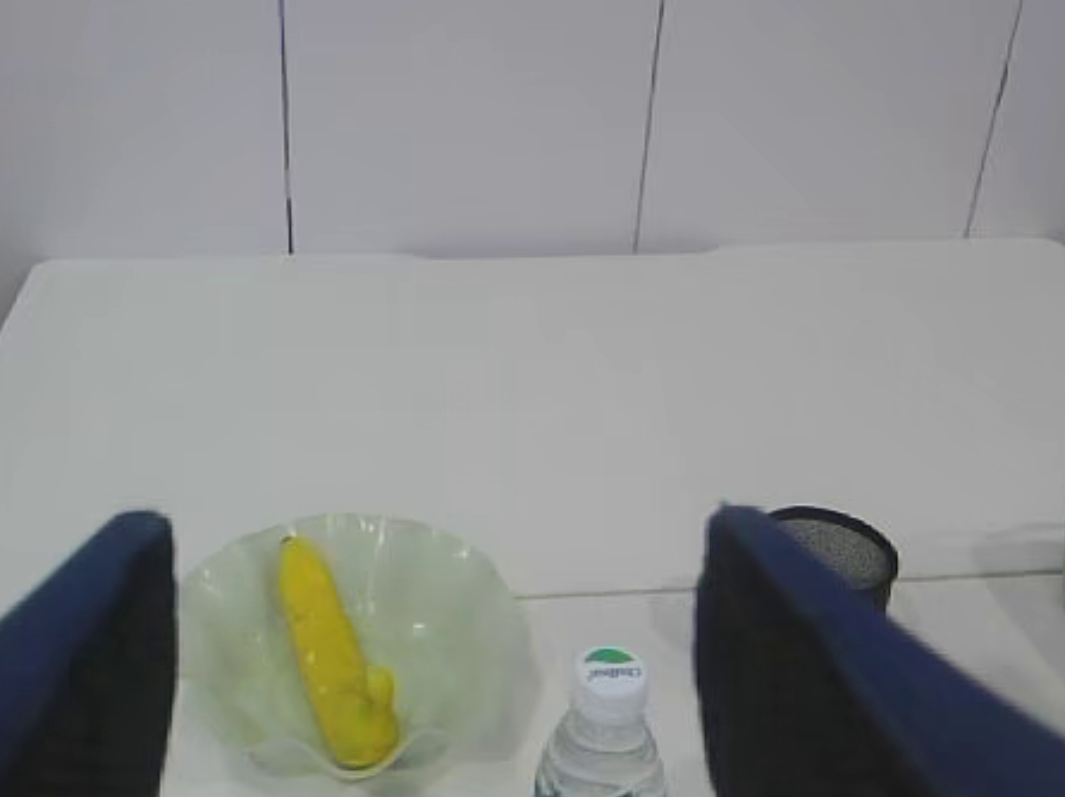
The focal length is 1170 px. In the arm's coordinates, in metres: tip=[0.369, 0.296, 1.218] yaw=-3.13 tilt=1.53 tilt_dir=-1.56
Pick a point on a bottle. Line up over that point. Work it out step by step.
Bottle: pixel (600, 786)
Spot straight below the gripper: below the image
Gap right in the image: about 0.095 m
Gap up in the image: about 0.284 m
Image right, in the arm's axes = (cos(yaw), sin(yaw)) = (cos(-3.13), sin(-3.13)) = (-1.000, -0.012)
Image up, in the arm's axes = (-sin(yaw), cos(yaw)) = (0.012, -1.000)
Move = gap right * image right + gap up * image up = 0.095 * (-1.000, -0.012) + 0.284 * (0.012, -1.000) = (-0.092, -0.285) m
Goal = tip + move = (0.369, 0.296) + (-0.092, -0.285) = (0.277, 0.011) m
Distance to move = sqrt((-0.092)^2 + (-0.285)^2) = 0.299 m
Lined up already (within 0.02 m)? 0.299 >= 0.02, so no
